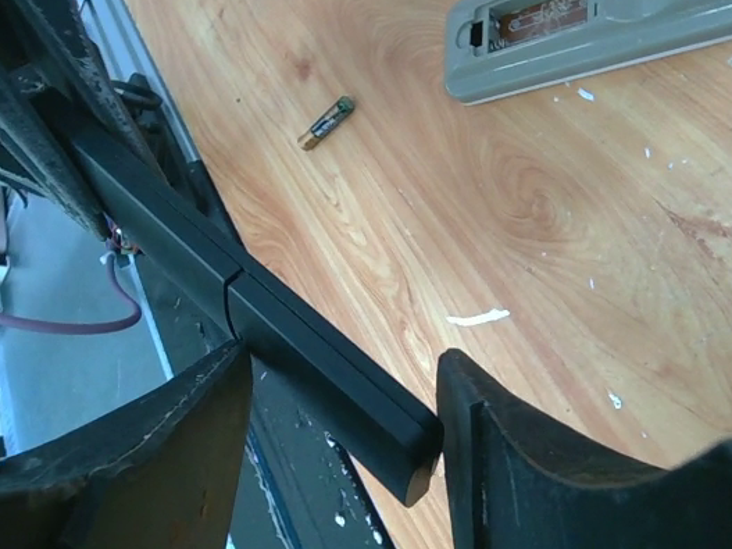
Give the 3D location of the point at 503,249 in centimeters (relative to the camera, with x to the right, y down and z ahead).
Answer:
(6.2, -1.1, 26.9)

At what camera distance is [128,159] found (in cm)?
15.2

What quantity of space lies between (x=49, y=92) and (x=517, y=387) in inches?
8.07

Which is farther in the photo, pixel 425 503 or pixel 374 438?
pixel 425 503

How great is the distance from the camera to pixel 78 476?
0.07m

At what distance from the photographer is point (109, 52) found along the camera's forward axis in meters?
0.62

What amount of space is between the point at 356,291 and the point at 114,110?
0.620 feet

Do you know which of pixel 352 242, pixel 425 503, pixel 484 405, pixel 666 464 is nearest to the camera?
pixel 484 405

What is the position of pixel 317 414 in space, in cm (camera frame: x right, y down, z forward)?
(-1.1, 3.1, 13.0)

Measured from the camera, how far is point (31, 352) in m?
0.70

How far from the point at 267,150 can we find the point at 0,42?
24.2cm

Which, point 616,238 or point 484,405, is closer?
point 484,405

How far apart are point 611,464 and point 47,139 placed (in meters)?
0.15

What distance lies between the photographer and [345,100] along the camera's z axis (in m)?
0.35

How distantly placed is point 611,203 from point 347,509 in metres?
0.21

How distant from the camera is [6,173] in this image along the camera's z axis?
179 mm

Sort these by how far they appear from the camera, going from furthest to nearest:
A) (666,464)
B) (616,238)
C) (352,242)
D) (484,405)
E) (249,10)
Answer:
(249,10)
(352,242)
(616,238)
(666,464)
(484,405)

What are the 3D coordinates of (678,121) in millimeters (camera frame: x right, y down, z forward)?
(117, -57, 222)

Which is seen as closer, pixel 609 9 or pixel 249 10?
pixel 609 9

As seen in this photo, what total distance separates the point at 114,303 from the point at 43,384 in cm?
19.9

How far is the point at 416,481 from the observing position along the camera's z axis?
0.387 ft

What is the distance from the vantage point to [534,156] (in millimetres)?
263

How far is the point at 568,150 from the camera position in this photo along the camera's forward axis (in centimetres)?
25.2
